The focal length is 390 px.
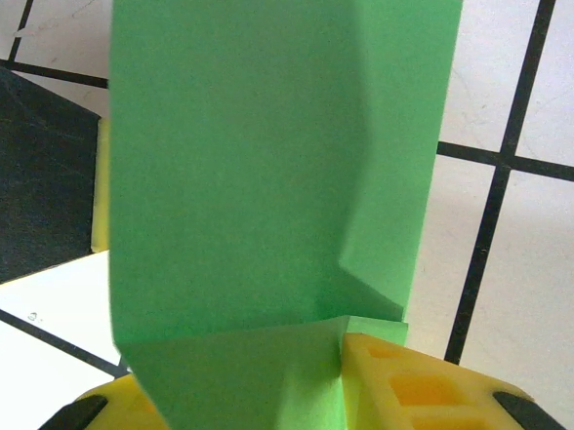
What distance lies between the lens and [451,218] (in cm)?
10.9

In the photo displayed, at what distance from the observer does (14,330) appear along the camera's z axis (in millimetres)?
150

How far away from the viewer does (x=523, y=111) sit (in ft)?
0.350

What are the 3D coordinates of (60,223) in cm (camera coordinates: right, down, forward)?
(-5.4, 0.2, 9.1)

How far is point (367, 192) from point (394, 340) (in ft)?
0.144

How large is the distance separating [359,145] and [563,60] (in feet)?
0.197

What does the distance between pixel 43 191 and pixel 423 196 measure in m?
0.101

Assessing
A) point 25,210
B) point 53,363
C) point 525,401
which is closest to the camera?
point 525,401

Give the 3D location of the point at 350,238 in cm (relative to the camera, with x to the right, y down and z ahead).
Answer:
(1.9, 0.7, 11.4)

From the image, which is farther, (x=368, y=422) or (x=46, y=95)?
(x=46, y=95)

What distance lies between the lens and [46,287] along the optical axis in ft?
0.485

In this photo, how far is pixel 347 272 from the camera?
11.3 centimetres

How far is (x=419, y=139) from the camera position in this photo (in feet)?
0.378

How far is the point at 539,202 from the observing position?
0.339 ft

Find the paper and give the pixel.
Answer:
(260, 171)

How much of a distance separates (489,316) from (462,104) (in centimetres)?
6.0

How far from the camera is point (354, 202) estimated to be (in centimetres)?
11.4

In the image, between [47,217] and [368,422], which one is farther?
[47,217]
